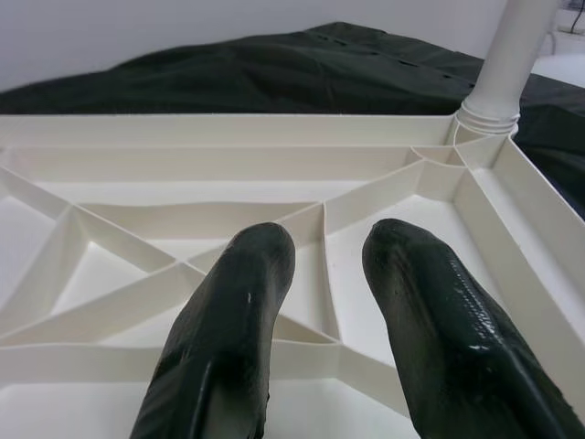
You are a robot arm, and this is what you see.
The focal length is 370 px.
At what distance from the camera does the surface at [489, 143] appear, in millimetres? Tell me briefly. Its depth is about 272 millimeters.
Need depth of the surface at [90, 54] from the camera. Use millimetres. Tell me briefly. Its depth is about 409 millimeters.
what is distance of the surface at [99, 218] to the camera
Use millimetres. Tell me briefly. Its depth is about 203 millimeters.
The surface at [530, 276] closer than 100 millimeters to the lens? Nope.
Is the camera more than 80 millimeters away from the surface at [68, 341]? Yep.
How far away does the surface at [468, 283] sit from the point where this was shot, in millimetres? Tell me briefly. Maybe 67 millimeters.
If I drew a straight line from the surface at [68, 341] to the surface at [468, 283], how long would it be, in millimetres? Tell me briefly. Close to 166 millimeters.
